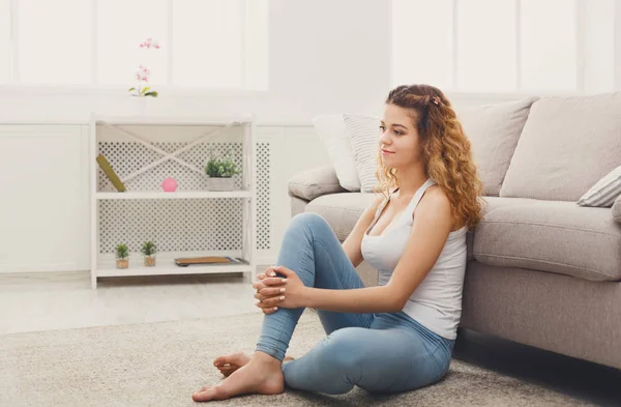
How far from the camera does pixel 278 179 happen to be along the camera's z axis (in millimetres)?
4492

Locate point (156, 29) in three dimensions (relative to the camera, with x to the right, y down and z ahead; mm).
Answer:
(-875, -989, 4477)

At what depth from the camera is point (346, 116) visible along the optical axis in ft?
11.6

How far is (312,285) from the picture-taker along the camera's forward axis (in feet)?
6.50

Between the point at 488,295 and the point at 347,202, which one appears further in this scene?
the point at 347,202

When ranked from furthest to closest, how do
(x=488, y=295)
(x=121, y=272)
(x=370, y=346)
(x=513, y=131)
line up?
(x=121, y=272), (x=513, y=131), (x=488, y=295), (x=370, y=346)

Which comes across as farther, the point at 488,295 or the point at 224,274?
the point at 224,274

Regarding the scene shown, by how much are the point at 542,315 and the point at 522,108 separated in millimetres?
1256

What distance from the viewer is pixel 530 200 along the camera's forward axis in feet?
8.39

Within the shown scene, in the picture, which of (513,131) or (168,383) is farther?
(513,131)

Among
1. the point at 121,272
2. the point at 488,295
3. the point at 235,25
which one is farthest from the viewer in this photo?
the point at 235,25

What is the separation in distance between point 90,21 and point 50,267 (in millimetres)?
1379

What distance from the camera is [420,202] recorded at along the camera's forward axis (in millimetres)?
1956

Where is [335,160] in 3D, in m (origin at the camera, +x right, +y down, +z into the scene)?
(0.11, -0.19, 3.48)

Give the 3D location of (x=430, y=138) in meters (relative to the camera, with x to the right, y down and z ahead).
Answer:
(0.30, -0.16, 1.99)

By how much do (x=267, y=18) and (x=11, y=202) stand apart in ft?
5.67

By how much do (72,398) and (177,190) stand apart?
2.51 metres

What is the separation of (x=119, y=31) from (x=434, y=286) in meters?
3.02

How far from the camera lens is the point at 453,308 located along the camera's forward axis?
2033 millimetres

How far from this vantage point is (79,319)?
3129 mm

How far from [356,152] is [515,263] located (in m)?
1.45

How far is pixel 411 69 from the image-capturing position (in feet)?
16.3

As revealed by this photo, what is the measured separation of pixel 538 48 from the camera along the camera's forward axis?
511 centimetres
